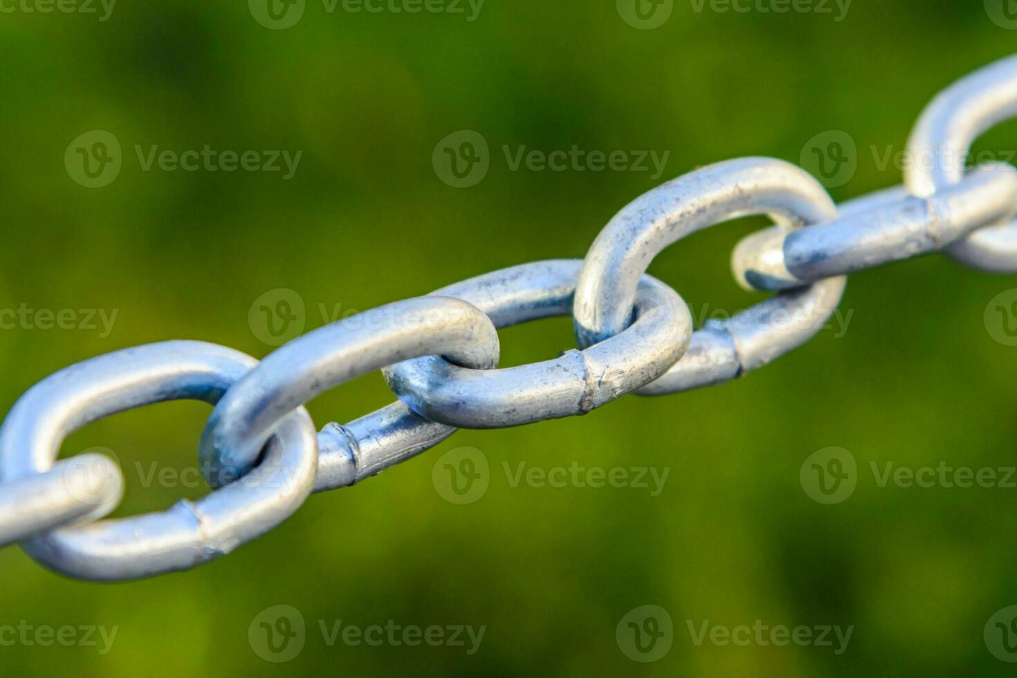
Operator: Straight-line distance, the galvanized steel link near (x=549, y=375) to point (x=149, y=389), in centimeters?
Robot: It's about 5 centimeters.
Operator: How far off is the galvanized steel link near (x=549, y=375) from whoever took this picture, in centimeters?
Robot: 23 centimeters or so.
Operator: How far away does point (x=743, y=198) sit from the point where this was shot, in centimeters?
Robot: Somewhere near 25 centimeters.
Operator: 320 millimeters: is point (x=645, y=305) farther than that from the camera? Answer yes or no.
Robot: No
